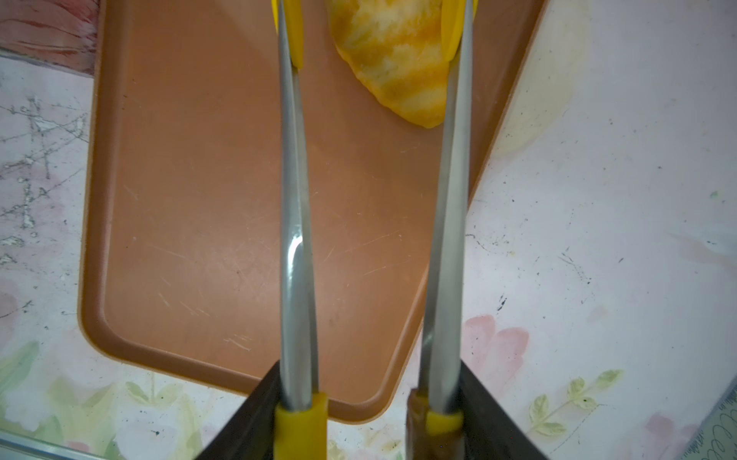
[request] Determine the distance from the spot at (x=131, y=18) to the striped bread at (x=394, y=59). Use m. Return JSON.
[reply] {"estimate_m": 0.180}
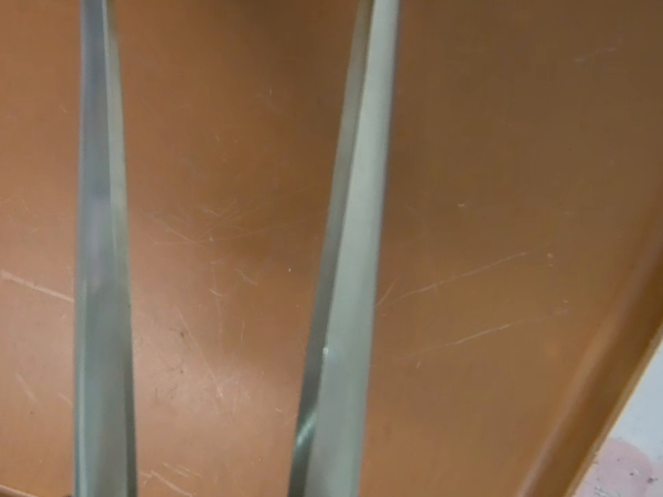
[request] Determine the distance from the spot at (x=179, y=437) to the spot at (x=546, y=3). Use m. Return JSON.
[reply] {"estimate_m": 0.191}
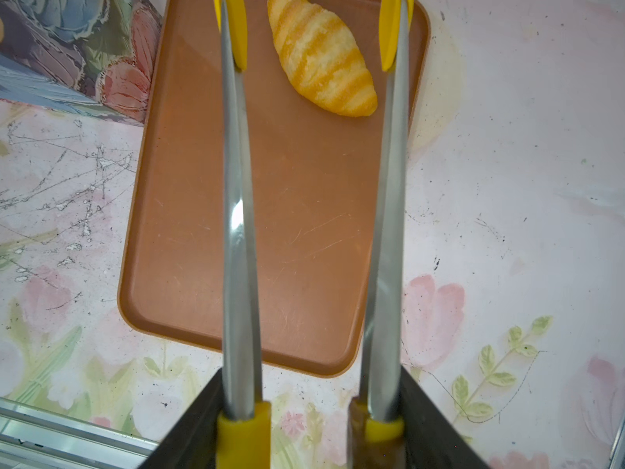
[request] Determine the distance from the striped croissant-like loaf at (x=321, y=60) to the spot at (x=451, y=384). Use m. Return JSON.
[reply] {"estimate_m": 0.346}
